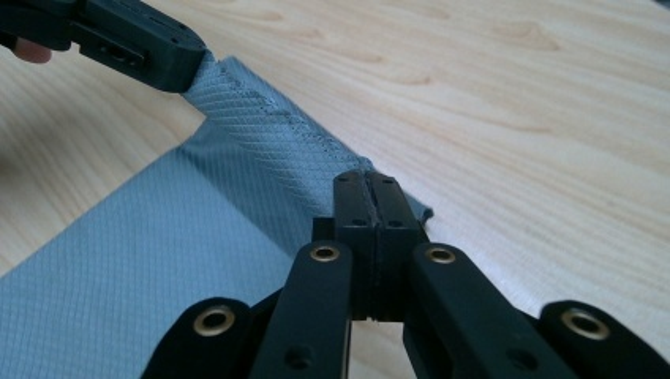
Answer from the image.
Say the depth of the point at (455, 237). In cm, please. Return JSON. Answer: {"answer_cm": 14.2}
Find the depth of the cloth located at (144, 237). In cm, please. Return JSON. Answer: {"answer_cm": 15.5}
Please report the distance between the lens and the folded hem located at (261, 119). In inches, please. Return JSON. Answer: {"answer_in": 5.4}
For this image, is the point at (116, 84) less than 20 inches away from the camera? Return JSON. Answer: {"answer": true}
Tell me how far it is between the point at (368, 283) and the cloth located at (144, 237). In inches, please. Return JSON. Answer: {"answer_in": 4.8}
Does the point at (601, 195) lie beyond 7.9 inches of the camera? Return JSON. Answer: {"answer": false}
